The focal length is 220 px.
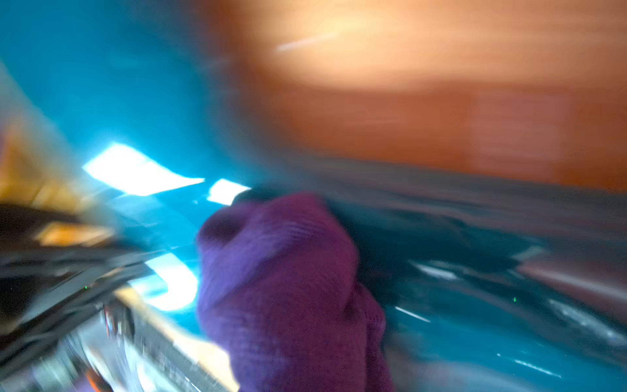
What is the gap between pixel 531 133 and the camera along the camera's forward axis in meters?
0.076

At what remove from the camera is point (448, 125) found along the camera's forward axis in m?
0.086

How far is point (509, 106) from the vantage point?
0.249 feet

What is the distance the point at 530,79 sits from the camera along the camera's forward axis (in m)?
0.072

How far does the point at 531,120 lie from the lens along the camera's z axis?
0.075 metres

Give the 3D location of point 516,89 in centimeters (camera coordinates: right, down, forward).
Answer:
(7.0, -3.3, 7.4)

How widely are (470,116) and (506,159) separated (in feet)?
0.067

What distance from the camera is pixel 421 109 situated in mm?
88

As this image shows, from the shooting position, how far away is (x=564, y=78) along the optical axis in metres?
0.068

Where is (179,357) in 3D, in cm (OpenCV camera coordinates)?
(-17.0, 20.1, 28.9)

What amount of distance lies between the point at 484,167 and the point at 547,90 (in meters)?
0.028

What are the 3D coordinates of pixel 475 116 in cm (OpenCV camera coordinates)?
(6.2, -2.7, 8.1)

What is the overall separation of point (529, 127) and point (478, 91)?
0.067 feet

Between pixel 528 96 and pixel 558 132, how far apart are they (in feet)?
0.049

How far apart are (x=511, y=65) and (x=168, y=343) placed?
0.405 meters

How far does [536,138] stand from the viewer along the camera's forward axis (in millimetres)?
76

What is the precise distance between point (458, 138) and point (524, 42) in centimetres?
3.1

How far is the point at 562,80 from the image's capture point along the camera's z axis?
69 mm
